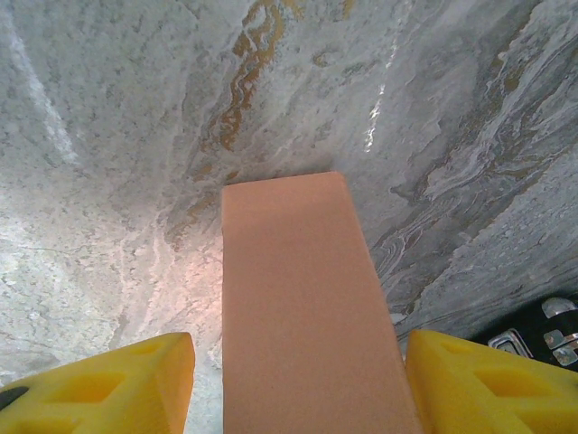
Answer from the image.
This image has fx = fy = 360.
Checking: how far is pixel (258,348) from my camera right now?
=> 0.079 m
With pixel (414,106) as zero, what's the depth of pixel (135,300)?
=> 0.054 m
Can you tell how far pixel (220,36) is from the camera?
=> 0.084 m
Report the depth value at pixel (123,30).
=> 0.079 m
